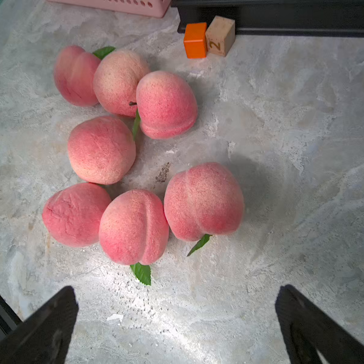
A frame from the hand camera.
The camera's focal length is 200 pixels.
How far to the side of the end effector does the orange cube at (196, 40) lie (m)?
0.028 metres to the right, more or less.
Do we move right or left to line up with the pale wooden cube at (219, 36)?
Going by the photo, right.
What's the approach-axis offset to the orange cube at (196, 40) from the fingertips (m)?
The orange cube at (196, 40) is 0.268 metres ahead.
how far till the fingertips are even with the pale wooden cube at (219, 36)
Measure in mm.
Looks like 259 millimetres.
